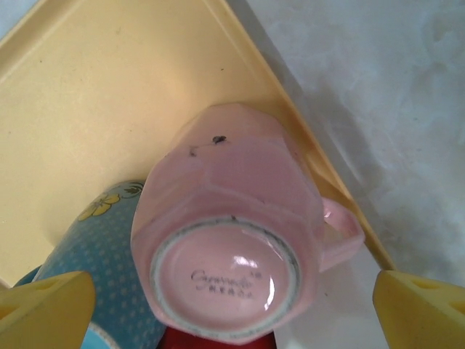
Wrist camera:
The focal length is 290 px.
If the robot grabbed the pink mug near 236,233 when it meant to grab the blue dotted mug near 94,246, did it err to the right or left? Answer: right
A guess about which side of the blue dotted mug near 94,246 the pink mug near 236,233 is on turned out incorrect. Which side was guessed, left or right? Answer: left
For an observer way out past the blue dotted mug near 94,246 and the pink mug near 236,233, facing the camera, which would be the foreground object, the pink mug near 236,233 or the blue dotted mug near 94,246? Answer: the blue dotted mug
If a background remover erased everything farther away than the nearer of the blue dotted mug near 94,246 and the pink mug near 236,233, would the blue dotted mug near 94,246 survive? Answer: no
